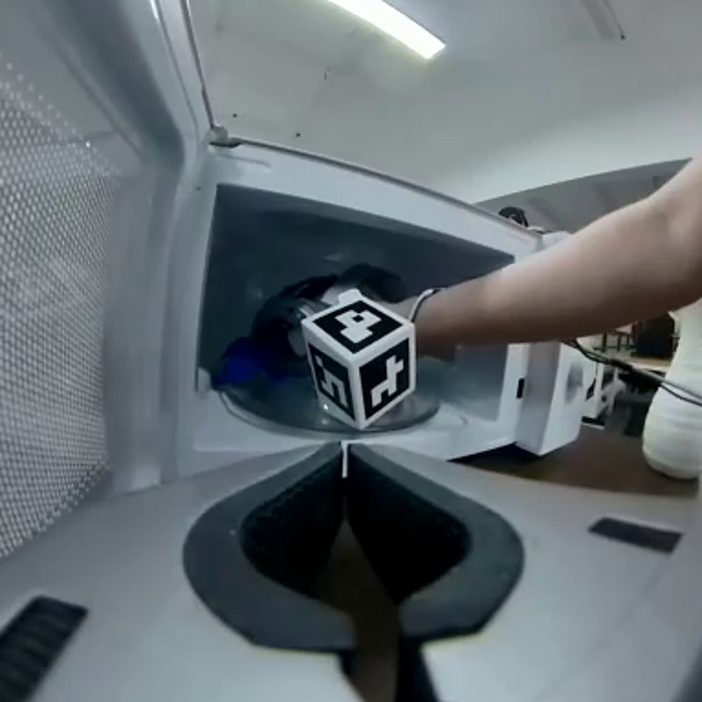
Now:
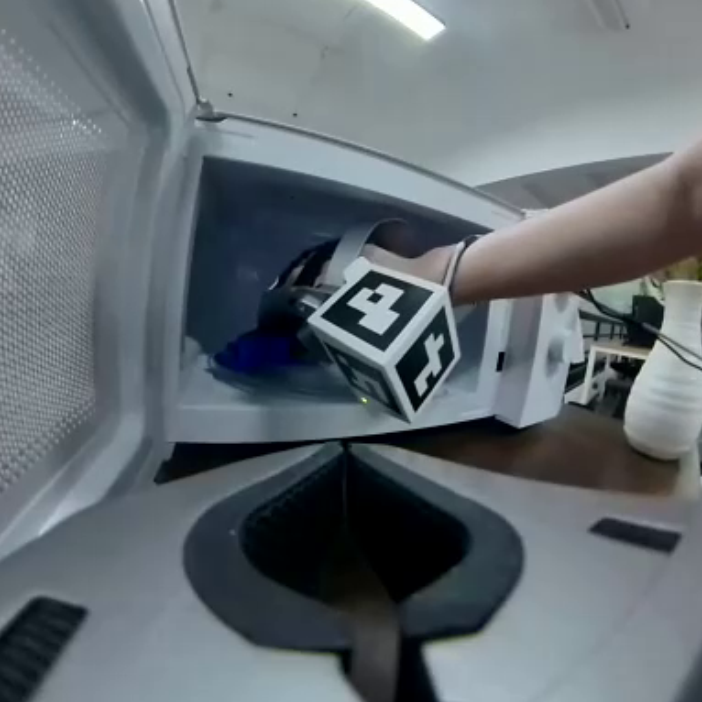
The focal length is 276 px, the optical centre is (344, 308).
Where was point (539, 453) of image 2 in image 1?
[558, 476]
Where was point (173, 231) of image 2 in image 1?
[186, 261]
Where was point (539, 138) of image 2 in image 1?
[541, 153]
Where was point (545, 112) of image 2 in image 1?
[545, 127]
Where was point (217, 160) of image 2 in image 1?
[231, 187]
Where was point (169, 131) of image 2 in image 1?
[183, 157]
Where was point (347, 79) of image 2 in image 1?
[350, 101]
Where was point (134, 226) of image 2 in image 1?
[147, 258]
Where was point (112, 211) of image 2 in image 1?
[124, 243]
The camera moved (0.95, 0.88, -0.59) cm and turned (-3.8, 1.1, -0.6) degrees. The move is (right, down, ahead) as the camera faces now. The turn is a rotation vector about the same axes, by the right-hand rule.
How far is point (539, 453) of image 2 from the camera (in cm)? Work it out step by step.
Same point in image 1: (558, 476)
Lens distortion: too large to triangulate
Depth ~ 23.3 cm
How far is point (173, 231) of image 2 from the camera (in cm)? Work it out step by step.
Same point in image 1: (186, 261)
Lens distortion: too large to triangulate
Depth ~ 15.5 cm
